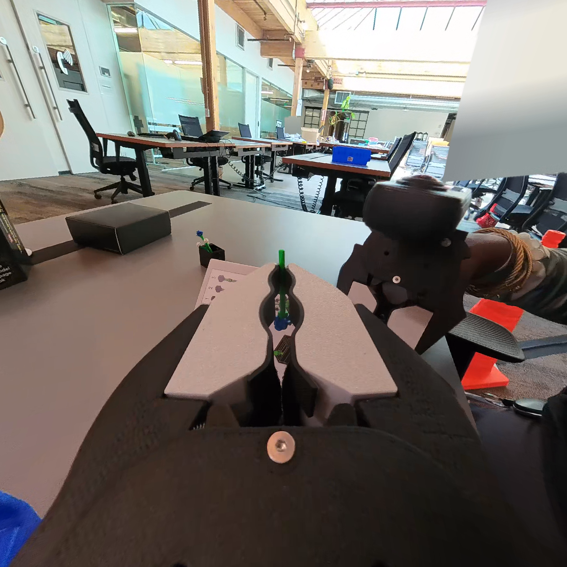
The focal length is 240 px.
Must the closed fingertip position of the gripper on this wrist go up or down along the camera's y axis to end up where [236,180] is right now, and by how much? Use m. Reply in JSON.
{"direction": "up", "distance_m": 2.011}

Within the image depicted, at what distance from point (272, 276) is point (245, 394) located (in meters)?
0.06

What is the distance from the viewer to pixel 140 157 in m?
2.19

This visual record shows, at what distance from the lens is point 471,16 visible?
4475 mm

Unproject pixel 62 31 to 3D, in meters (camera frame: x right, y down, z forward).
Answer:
(-3.219, -3.679, 3.468)

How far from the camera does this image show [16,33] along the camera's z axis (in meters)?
3.06

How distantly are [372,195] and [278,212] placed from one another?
614 millimetres

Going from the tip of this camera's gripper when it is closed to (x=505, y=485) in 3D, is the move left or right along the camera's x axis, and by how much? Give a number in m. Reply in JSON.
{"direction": "right", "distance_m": 0.161}

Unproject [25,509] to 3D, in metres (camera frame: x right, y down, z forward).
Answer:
(-0.106, 0.093, 0.097)

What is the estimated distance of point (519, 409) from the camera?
22.6cm

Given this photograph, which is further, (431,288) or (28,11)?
(28,11)

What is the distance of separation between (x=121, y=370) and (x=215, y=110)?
4988 millimetres

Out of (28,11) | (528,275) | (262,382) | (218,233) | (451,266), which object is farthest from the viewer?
(28,11)

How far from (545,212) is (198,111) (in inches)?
222.16

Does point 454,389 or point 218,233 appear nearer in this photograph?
point 454,389

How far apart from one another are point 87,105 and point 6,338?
570.1 cm

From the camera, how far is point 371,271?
0.20m

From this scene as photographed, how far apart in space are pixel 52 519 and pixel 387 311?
0.21 meters

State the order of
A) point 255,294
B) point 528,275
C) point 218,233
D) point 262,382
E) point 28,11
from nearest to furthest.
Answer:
point 262,382, point 255,294, point 528,275, point 218,233, point 28,11

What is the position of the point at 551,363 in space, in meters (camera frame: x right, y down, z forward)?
(1.451, 0.435, 1.290)

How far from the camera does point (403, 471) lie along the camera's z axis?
0.05m

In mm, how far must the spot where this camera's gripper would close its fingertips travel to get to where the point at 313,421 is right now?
129

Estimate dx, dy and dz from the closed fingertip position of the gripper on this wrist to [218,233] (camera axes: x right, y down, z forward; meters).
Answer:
(-0.142, -0.100, 0.376)

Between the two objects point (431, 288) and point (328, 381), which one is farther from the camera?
point (431, 288)

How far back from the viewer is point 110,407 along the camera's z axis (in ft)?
0.20

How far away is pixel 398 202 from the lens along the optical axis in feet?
0.37

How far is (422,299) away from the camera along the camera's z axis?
0.600 ft
